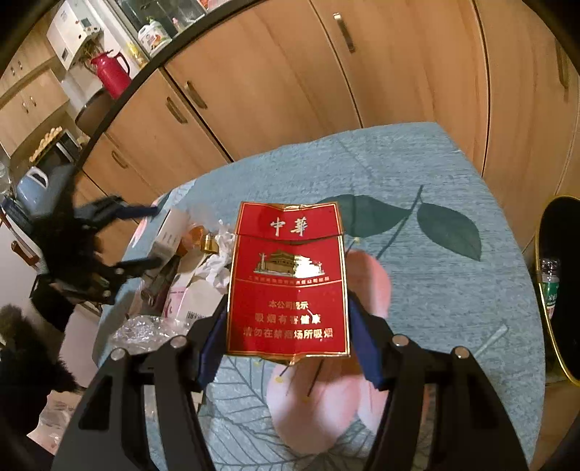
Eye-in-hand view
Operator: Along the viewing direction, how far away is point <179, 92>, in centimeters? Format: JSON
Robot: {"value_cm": 47.1}
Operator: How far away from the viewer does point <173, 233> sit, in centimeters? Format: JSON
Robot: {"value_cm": 19.7}
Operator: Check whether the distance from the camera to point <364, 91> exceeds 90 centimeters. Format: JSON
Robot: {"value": false}
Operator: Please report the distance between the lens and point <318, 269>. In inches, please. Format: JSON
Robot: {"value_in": 4.7}
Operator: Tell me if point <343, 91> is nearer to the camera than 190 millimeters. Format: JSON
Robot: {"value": false}
